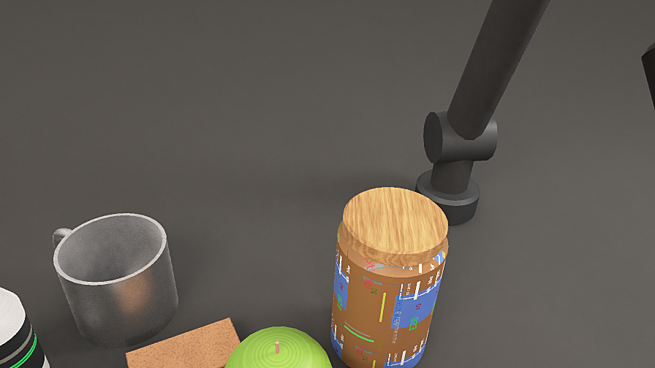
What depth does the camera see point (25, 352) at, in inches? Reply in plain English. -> Point (25, 352) is at a depth of 14.3 inches.
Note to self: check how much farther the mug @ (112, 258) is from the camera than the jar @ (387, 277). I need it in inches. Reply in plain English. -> Relative to the jar @ (387, 277), the mug @ (112, 258) is further back by 5.1 inches.
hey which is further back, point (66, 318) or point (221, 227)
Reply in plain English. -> Looking at point (66, 318) and point (221, 227), the one further back is point (221, 227).
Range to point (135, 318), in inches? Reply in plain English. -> The distance between the lens and point (135, 318) is 16.1 inches.
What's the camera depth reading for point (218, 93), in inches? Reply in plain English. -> Relative to the camera, point (218, 93) sits at a depth of 32.5 inches.
